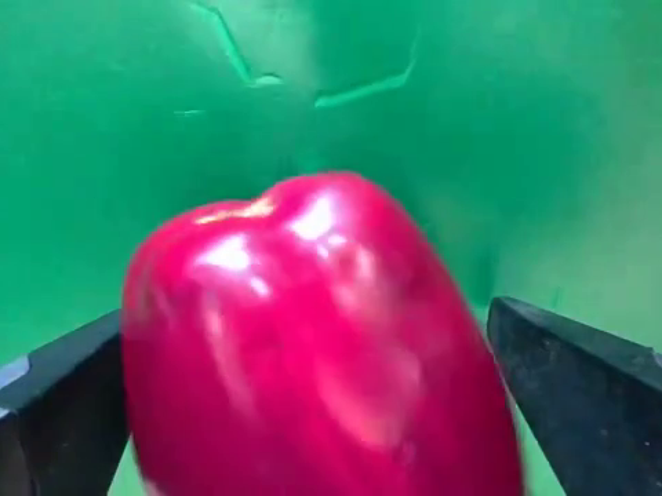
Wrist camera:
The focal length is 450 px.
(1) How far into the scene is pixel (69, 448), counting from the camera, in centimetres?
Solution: About 6.7 centimetres
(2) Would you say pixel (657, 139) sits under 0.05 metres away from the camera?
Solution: No
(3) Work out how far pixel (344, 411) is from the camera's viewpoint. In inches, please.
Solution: About 2.7 inches
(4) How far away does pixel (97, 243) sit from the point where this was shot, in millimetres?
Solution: About 120 millimetres
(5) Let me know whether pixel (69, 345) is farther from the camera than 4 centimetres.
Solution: Yes
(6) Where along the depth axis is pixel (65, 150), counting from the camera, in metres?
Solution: About 0.109 metres
